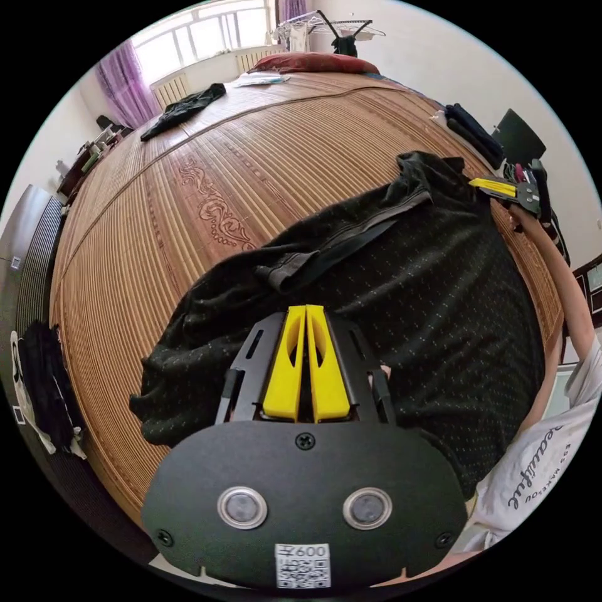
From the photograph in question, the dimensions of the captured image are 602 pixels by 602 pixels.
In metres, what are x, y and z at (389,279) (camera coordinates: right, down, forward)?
(0.135, -0.043, 0.255)

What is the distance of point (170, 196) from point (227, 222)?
0.672ft

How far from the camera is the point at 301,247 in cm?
26.9

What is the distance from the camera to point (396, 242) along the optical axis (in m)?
0.27

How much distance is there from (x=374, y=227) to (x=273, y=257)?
17.9 cm

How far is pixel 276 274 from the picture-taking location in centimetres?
24.7

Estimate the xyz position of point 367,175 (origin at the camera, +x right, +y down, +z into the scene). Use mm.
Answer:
(137, -278, 301)

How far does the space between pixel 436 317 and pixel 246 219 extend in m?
0.36

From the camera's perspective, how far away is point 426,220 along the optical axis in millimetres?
274

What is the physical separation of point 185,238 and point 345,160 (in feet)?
1.23

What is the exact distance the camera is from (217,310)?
0.24m

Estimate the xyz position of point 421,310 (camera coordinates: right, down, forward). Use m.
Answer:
(0.189, 0.006, 0.246)

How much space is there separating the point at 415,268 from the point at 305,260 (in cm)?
18.2

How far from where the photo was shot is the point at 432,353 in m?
0.23

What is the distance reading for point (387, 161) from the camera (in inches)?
12.33

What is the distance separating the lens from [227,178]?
0.30 m

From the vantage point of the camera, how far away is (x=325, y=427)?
0.167ft

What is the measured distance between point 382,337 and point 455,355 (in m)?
0.15
